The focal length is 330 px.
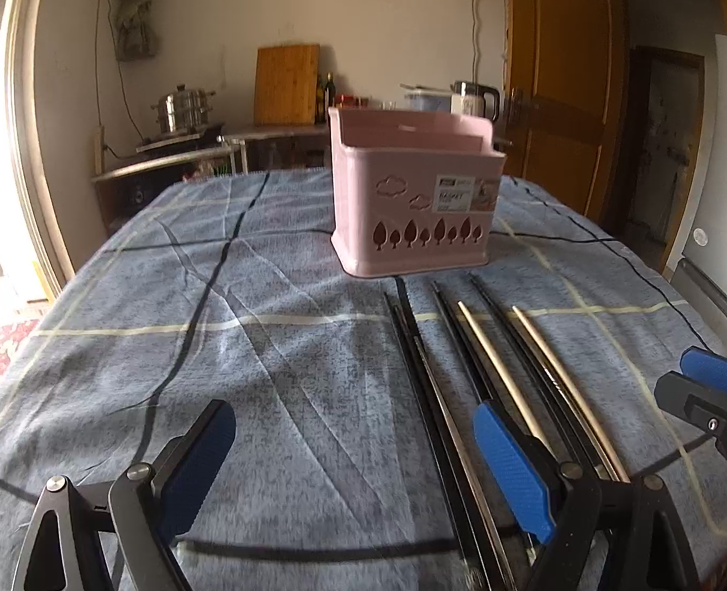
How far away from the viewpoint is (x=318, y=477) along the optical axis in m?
0.135

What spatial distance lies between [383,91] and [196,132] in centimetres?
93.1

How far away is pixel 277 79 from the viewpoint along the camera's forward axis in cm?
130.9

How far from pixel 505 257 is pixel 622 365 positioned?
167mm

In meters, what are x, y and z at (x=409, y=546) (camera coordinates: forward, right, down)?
(0.108, 0.020, 0.106)

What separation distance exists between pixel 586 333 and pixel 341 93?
5.328 ft

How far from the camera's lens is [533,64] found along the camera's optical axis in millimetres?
1073

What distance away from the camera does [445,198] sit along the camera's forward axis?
264 mm

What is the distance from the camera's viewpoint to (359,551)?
0.347 ft

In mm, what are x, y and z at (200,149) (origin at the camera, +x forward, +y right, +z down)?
(1083, -635, -582)

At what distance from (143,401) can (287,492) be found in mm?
108

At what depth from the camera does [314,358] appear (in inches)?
7.86

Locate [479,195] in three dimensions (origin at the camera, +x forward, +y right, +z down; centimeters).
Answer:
(27.1, 10.4, -9.0)

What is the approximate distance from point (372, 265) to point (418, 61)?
5.309ft

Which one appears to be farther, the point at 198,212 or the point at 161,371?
the point at 198,212

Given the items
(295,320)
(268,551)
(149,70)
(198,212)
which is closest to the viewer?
(268,551)

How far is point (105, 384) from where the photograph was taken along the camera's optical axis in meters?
0.167

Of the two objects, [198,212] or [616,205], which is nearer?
[198,212]

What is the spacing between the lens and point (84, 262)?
104.8 centimetres

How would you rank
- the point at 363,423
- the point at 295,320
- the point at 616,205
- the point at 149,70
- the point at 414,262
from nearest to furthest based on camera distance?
1. the point at 363,423
2. the point at 295,320
3. the point at 414,262
4. the point at 149,70
5. the point at 616,205

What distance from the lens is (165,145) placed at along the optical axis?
3.491ft

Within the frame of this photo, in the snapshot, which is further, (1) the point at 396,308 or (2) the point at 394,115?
(2) the point at 394,115

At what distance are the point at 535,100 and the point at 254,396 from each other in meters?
1.644
